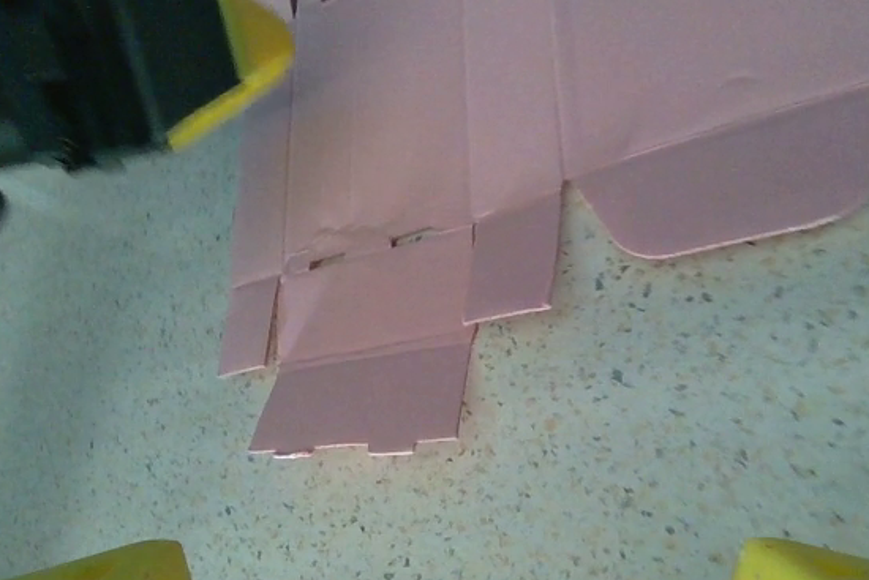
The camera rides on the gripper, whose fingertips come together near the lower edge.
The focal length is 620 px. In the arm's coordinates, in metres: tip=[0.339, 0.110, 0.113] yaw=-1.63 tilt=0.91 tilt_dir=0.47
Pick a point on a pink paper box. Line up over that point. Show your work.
Pink paper box: pixel (722, 98)
Spot straight below the gripper: (657, 546)
Error right in the picture ≈ 0.036 m
Error up in the picture ≈ 0.133 m
Picture right, in the arm's axes = (cos(yaw), sin(yaw)) = (cos(-1.63), sin(-1.63)) = (-0.059, -0.998)
Picture up, in the arm's axes = (-sin(yaw), cos(yaw)) = (0.998, -0.059)
Move = error right × picture right + error up × picture up = 0.036 × (-0.059, -0.998) + 0.133 × (0.998, -0.059) = (0.131, -0.044) m
Goal = tip + move = (0.339, 0.110) + (0.131, -0.044) = (0.470, 0.066) m
Length of the move = √(0.131² + (-0.044)²) = 0.138 m
Lined up before moving (within 0.02 m)? 0.138 ≥ 0.02, so no
